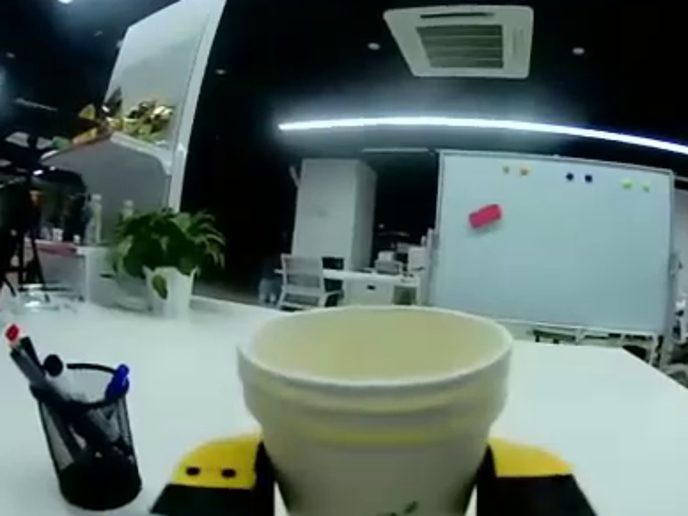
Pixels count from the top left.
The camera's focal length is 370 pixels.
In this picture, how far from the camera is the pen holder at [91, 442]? 20.1 centimeters
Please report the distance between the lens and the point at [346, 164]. 584.4 centimeters
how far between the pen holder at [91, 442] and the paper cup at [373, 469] 25.2 centimeters
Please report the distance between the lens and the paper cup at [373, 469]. 6.4 centimeters
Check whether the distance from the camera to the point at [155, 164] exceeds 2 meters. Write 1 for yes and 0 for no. 0
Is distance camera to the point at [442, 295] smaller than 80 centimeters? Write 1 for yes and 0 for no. 0
